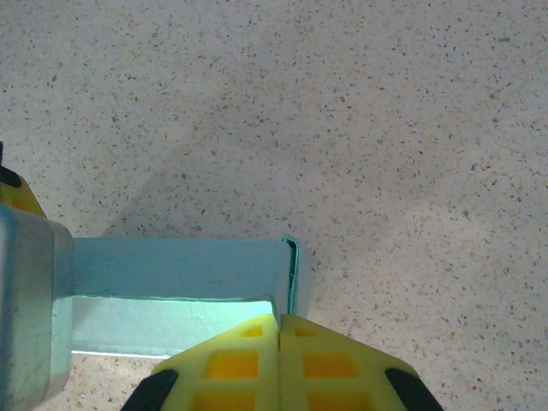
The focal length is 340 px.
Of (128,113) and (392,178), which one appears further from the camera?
(128,113)

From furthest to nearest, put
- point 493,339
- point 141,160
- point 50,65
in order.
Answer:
point 50,65, point 141,160, point 493,339

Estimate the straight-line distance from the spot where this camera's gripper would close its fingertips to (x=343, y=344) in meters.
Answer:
0.025

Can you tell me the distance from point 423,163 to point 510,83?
8.4 centimetres

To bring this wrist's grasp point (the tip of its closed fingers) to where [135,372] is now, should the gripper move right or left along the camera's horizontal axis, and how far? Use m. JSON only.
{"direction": "left", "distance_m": 0.091}

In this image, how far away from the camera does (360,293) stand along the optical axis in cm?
21.1

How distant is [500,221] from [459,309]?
62 mm

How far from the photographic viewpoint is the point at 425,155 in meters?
0.223

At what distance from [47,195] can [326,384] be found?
0.257 m

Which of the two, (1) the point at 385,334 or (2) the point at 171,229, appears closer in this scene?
(1) the point at 385,334

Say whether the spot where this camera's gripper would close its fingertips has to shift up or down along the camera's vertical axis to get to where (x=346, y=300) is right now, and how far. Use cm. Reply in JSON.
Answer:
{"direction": "down", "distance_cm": 2.3}

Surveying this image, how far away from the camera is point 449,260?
210 mm

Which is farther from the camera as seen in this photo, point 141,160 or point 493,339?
point 141,160

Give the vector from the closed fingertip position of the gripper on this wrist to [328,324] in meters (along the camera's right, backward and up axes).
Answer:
(0.032, -0.117, -0.038)

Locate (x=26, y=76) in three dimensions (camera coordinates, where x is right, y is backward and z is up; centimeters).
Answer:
(-19.7, -26.2, 10.5)

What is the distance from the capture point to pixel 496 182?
21.6cm

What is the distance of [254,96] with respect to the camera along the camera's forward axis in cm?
24.2

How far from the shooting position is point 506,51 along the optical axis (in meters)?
0.231

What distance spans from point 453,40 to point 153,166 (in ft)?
0.760

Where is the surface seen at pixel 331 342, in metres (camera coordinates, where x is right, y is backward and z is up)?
(0.012, -0.074, -0.030)

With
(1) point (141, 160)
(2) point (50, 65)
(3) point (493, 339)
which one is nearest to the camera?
(3) point (493, 339)

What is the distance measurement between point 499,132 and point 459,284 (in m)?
0.106

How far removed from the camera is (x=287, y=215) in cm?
22.4

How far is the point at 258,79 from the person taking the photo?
244 mm

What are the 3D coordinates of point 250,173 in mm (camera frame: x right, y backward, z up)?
(-17, -232, 25)

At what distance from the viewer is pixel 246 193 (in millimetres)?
230

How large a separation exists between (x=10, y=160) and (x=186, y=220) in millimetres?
147
